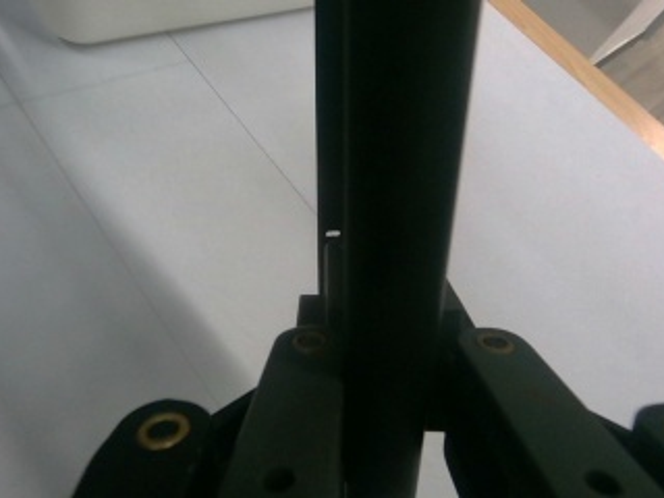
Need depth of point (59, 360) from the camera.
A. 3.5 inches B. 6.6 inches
B.

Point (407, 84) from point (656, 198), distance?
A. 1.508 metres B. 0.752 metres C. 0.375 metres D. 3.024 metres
C.

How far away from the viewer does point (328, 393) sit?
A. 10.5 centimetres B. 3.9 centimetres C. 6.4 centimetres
C.

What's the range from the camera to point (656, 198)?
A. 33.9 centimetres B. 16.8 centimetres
A.

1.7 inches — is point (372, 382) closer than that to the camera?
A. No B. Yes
A.

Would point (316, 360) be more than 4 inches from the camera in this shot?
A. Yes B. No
B.

